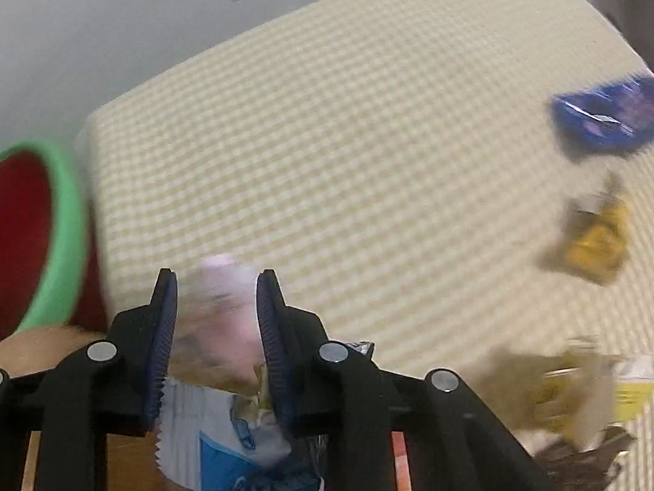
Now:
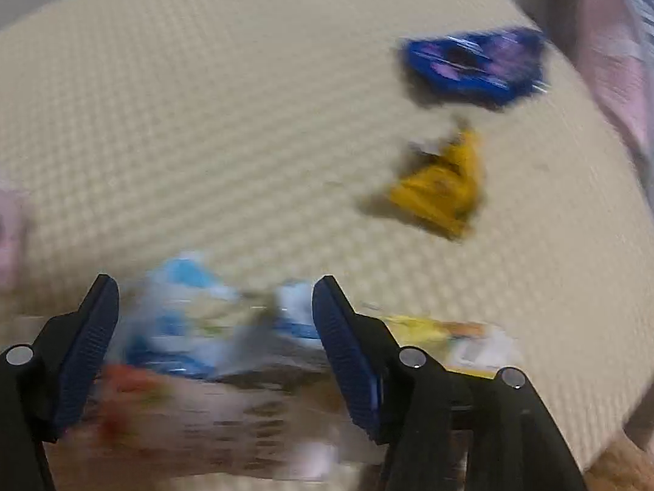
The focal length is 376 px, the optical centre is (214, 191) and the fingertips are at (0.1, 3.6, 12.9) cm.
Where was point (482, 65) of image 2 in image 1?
[614, 114]
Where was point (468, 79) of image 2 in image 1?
[609, 133]
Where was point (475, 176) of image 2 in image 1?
[626, 234]
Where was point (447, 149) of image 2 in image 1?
[602, 208]
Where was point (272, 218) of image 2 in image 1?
[472, 279]
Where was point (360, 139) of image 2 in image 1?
[530, 196]
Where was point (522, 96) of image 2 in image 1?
[646, 142]
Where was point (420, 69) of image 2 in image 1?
[571, 126]
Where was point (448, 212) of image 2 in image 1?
[606, 265]
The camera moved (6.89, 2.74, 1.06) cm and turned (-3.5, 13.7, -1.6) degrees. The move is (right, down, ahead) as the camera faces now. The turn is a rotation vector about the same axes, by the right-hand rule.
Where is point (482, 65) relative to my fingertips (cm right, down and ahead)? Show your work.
Match in image 1: (614, 114)
Lens distortion: too large to triangulate
Depth by eye ≈ 20.0 cm
Right of the camera ≈ 18.6 cm
Down from the camera ≈ -8.8 cm
From the fingertips = (right, down, depth) − fingertips = (18.6, -8.8, 20.0) − (0.1, 3.6, 12.9) = (18.5, -12.4, 7.1) cm
Between the fingers? no
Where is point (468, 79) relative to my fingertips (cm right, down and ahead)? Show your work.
Match in image 1: (609, 133)
Lens distortion: too large to triangulate
Depth by eye ≈ 19.5 cm
Right of the camera ≈ 16.5 cm
Down from the camera ≈ -7.3 cm
From the fingertips = (right, down, depth) − fingertips = (16.5, -7.3, 19.5) − (0.1, 3.6, 12.9) = (16.4, -10.9, 6.6) cm
Between the fingers? no
